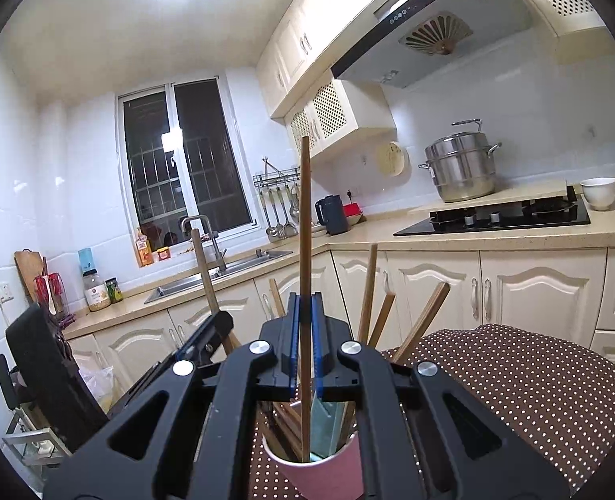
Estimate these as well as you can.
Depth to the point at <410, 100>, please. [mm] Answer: 1074 mm
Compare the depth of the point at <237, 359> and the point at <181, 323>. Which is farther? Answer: the point at <181, 323>
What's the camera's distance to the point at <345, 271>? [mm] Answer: 1176 mm
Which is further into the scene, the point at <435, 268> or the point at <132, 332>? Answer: the point at <132, 332>
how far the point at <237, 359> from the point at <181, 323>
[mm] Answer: 1036 mm
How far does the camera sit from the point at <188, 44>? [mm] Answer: 1082 mm
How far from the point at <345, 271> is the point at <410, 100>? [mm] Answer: 999 mm
